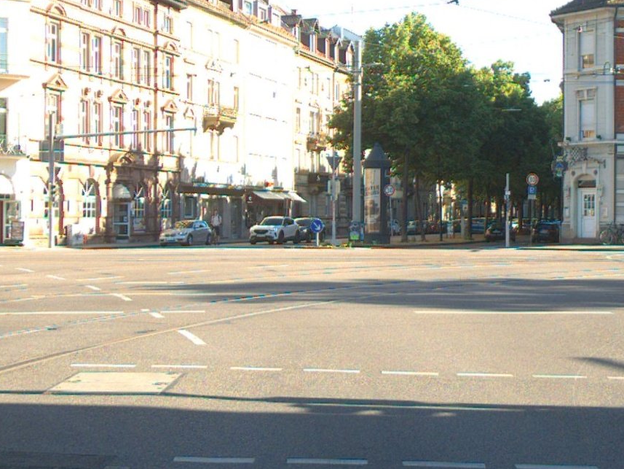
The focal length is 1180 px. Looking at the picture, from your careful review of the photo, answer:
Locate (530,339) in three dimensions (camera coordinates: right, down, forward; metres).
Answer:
(2.51, 1.15, 13.47)

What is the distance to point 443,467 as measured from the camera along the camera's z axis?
688cm

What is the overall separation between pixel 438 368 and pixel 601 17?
49628 mm

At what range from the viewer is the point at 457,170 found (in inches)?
3124

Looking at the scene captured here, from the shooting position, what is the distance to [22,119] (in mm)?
59212

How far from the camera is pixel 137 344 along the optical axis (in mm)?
12434

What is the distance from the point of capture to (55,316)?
52.0ft

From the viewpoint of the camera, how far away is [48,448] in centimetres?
728

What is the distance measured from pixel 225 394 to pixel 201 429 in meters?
1.35

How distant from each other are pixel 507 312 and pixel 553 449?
932cm

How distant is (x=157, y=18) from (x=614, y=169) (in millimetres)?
31192

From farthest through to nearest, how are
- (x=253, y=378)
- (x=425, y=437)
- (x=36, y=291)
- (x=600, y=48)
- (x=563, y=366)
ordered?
(x=600, y=48), (x=36, y=291), (x=563, y=366), (x=253, y=378), (x=425, y=437)

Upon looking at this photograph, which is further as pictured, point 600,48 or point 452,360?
point 600,48

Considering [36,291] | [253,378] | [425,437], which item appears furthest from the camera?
[36,291]

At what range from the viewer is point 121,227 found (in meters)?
70.3

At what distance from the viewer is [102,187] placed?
67340 mm

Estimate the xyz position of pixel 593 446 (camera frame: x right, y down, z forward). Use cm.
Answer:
(183, 131, 757)

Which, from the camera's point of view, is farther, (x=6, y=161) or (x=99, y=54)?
(x=99, y=54)

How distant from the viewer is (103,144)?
67482 millimetres

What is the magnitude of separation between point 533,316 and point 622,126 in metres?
43.2

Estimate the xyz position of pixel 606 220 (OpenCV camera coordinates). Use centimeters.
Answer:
(1453, -66, 5726)

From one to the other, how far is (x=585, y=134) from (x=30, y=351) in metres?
50.5

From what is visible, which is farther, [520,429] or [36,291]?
[36,291]
